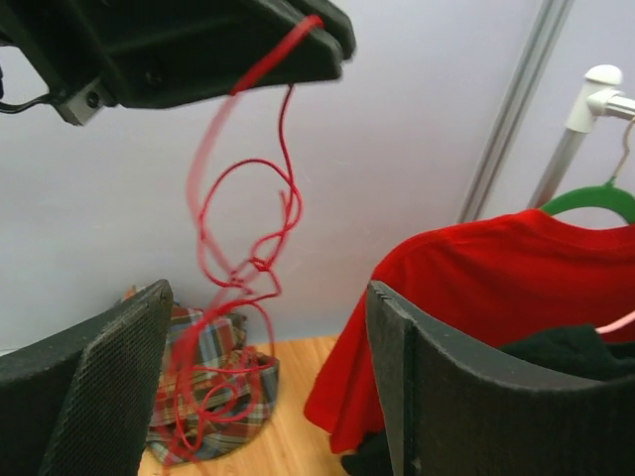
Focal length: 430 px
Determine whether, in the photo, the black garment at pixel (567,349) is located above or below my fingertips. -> Below
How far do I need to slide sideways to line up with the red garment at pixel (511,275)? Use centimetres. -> Right: 24.5 cm
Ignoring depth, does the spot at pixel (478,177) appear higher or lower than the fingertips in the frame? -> Higher
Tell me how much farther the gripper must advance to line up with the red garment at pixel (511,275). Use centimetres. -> Around 18.0 cm
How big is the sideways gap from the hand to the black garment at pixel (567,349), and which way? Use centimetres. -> Right: 22.1 cm
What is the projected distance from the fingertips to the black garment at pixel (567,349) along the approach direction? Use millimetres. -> Around 63 mm
